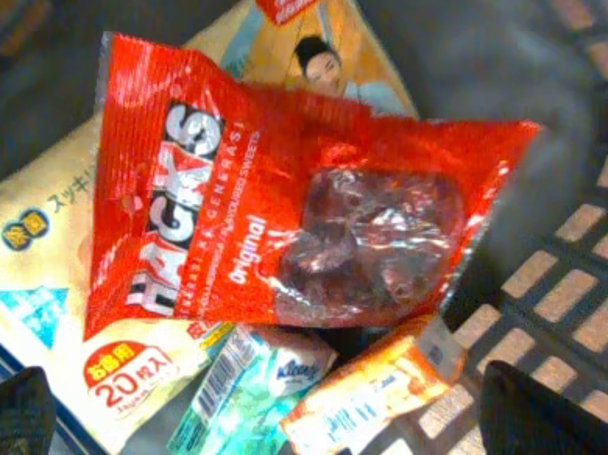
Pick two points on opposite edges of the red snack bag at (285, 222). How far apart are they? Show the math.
Actual size ~ 14.6 cm
Endpoints: (98, 183), (461, 260)
Apparent size = sqrt((461 - 98)**2 + (260 - 183)**2) = 371 px
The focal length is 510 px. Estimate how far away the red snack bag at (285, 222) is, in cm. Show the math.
Depth = focal length * actual size / apparent size = 510 * 14.6 / 371 = 20.1 cm
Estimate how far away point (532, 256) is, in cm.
23.1
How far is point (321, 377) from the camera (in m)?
0.229
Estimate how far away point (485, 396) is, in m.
0.093
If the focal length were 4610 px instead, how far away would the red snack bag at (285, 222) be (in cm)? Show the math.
Depth = focal length * actual size / apparent size = 4610 * 14.6 / 371 = 181.4 cm
